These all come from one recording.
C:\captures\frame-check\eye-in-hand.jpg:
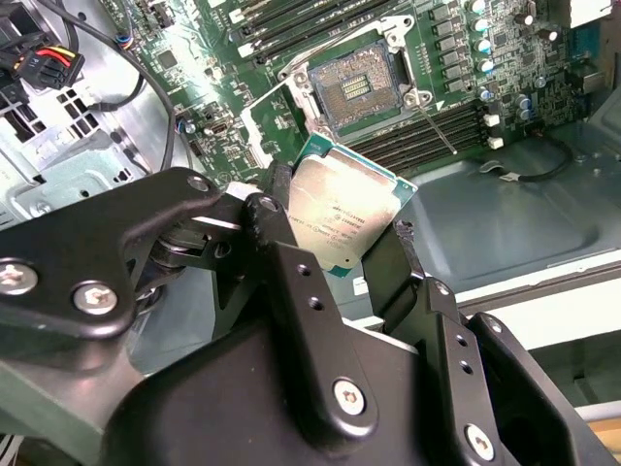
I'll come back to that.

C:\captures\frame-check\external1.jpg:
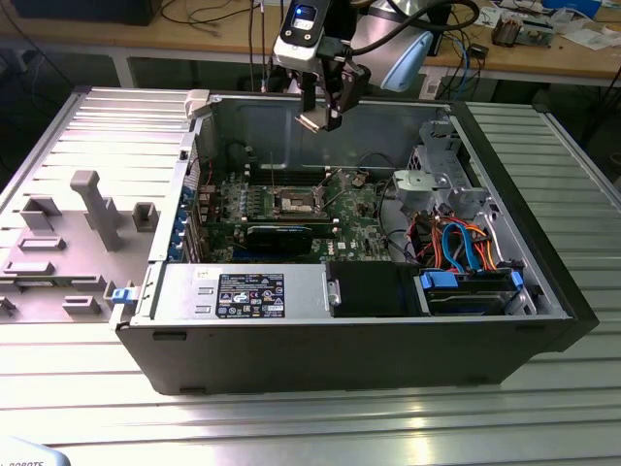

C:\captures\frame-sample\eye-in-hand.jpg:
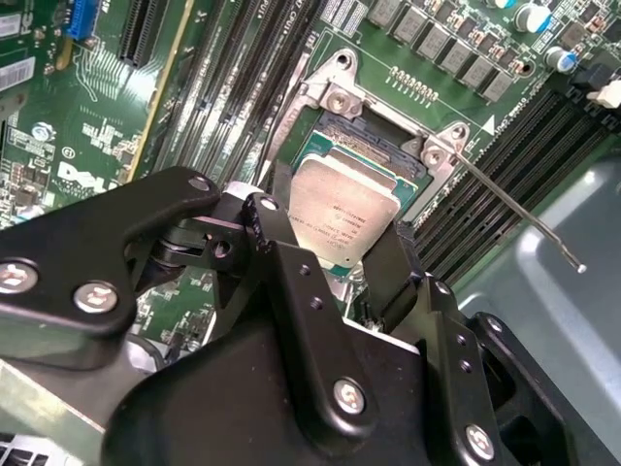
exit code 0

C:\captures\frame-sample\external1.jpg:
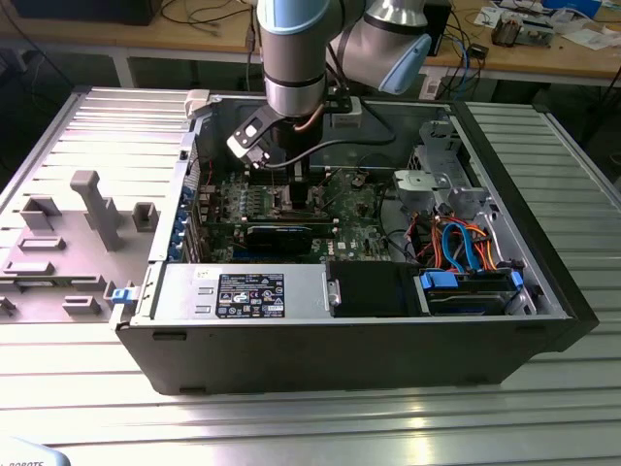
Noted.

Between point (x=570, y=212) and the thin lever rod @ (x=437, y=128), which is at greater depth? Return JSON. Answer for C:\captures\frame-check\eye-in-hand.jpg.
{"answer": "thin lever rod @ (x=437, y=128)"}
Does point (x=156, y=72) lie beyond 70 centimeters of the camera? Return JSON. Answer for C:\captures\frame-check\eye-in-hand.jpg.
{"answer": false}
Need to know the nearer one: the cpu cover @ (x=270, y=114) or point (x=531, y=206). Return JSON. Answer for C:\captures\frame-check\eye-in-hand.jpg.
{"answer": "point (x=531, y=206)"}
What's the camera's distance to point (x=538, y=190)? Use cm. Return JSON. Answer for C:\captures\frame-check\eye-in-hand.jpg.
{"answer_cm": 27}
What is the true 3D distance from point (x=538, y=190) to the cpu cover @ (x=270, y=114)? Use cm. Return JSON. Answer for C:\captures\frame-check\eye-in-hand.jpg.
{"answer_cm": 20}
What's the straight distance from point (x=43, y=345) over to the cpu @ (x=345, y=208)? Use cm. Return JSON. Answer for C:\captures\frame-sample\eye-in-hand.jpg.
{"answer_cm": 11}
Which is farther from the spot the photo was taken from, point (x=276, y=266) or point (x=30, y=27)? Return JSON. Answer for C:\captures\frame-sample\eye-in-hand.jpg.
{"answer": "point (x=30, y=27)"}
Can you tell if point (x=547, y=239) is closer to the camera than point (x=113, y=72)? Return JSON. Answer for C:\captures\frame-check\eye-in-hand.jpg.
{"answer": true}
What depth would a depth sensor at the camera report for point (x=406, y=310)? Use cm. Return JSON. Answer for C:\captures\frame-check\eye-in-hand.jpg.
{"answer_cm": 12}
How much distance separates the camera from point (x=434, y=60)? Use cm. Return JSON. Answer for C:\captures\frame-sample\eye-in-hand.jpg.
{"answer_cm": 14}
